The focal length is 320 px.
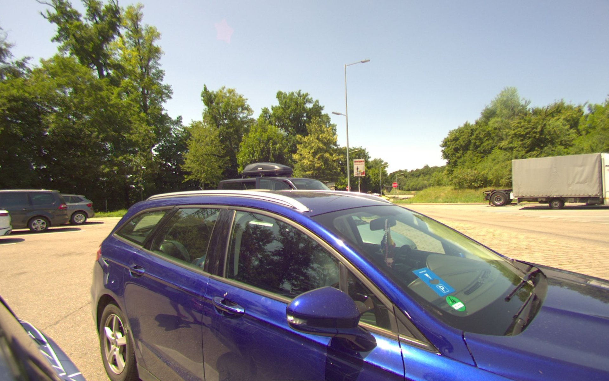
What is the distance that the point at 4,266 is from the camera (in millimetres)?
6626

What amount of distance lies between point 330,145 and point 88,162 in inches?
733

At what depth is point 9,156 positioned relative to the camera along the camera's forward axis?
21204mm

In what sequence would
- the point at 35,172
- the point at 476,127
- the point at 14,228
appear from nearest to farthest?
the point at 14,228, the point at 35,172, the point at 476,127

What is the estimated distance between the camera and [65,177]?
82.4 feet

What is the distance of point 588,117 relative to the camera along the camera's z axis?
3624 centimetres

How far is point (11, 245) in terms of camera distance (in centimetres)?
946

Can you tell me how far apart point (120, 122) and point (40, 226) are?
763 inches

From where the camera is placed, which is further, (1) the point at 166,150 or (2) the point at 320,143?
(1) the point at 166,150

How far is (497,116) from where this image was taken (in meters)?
47.8

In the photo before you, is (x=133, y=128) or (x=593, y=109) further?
(x=593, y=109)

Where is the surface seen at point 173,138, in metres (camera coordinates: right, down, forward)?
(-15.85, -6.20, 39.69)

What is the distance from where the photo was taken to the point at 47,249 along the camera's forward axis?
28.9ft

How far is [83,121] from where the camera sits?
81.3ft

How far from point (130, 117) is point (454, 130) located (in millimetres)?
45157

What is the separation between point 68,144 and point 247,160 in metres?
15.9

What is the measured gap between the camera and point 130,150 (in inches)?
1085

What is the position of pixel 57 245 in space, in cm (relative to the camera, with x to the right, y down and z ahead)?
(-724, 164, 944)

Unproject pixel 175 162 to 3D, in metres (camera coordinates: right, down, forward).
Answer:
(-14.57, -3.04, 37.20)

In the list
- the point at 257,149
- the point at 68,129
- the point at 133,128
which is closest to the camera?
the point at 68,129

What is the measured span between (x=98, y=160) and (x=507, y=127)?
48200 mm

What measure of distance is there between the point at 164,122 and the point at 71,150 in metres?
12.7
